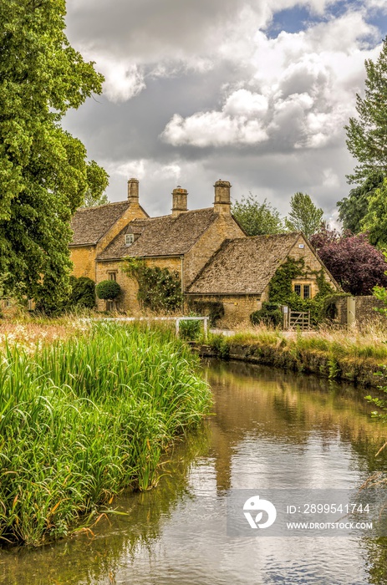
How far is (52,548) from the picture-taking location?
750 cm

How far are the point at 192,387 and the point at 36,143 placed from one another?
14.1 m

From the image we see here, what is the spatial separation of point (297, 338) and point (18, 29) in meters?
14.9

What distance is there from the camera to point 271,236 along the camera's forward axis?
42.1 m

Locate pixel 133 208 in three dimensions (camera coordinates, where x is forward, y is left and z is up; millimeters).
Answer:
(52219, 4772, 6661)

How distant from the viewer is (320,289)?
4016 centimetres

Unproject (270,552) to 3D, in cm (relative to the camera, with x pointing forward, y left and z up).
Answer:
(762, -89, -301)

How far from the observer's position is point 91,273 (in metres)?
50.3

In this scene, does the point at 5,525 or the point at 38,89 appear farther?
the point at 38,89

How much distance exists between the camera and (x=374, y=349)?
811 inches

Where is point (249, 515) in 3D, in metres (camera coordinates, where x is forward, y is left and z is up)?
(8.74, -0.74, -2.96)

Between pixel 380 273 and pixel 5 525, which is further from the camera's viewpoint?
pixel 380 273

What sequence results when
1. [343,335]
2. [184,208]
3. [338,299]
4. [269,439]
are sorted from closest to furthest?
[269,439]
[343,335]
[338,299]
[184,208]

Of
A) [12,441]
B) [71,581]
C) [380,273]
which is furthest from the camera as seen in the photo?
[380,273]

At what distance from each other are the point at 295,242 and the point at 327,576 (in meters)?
33.3

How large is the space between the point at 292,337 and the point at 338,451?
14.5 metres

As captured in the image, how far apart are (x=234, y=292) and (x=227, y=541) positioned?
3149 centimetres

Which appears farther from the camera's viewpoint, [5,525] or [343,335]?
[343,335]

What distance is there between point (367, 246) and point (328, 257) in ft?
8.36

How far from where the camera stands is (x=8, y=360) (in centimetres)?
982

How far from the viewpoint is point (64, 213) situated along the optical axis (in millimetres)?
27172

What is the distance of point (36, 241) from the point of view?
86.4 ft

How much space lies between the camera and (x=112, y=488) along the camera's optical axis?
908cm
